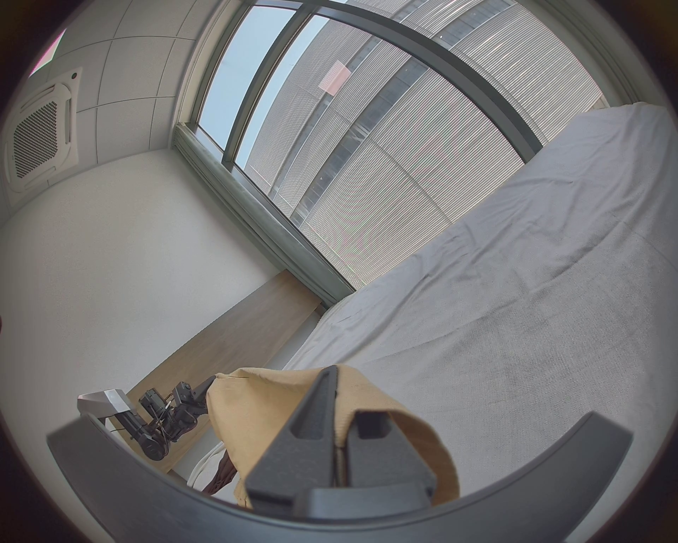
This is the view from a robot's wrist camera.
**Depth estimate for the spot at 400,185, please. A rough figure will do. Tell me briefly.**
The distance from the camera to the spot at 400,185 is 95 cm.

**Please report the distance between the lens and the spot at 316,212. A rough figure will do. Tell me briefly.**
The spot at 316,212 appears at a camera distance of 128 cm.

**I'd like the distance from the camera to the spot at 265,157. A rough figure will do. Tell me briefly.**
The camera is separated from the spot at 265,157 by 126 cm.

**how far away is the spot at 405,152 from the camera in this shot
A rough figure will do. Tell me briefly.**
Seen from the camera, the spot at 405,152 lies at a depth of 86 cm.

